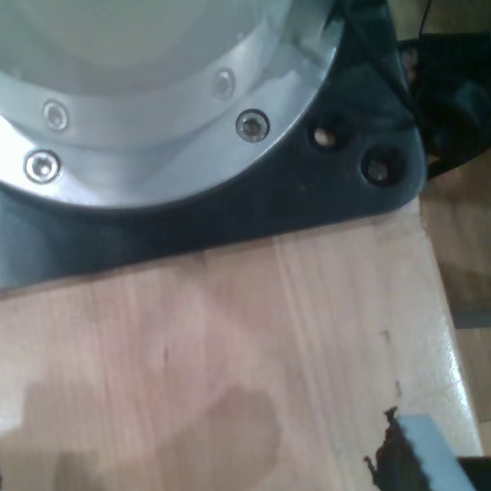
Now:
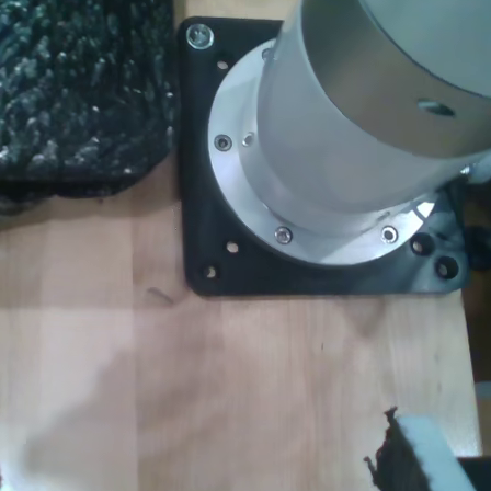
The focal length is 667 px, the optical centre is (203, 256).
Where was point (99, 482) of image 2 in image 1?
out of view
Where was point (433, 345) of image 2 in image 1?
[377, 314]
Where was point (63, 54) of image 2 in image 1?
out of view
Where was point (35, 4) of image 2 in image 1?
out of view
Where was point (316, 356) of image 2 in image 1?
[156, 376]
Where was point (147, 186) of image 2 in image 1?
out of view
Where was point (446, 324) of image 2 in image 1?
[398, 271]
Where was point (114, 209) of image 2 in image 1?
out of view
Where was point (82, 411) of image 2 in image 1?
out of view
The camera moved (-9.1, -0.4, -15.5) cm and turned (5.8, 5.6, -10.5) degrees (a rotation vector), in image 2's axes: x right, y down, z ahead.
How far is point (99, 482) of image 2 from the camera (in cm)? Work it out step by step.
Same point in image 1: out of view, so can't triangulate
Estimated depth ≈ 29.6 cm
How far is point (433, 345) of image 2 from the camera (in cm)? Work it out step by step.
Same point in image 1: (377, 314)
Lens distortion: small
Corrected for the turn = (377, 314) rotated by (-5.8, -5.6, 10.5) degrees = (292, 406)
Disparity in x = 292 − 433 = -141 px
Pixels from centre = 292 − 203 = 89 px
Depth = (focal length × move right − pixels from centre × move ahead) / disparity = (667 × (-9.1) − 89 × (-15.5)) / (-141) = (-6069.7 − (-1379.5)) / (-141) = -4690.2 / (-141) = 33.3 cm
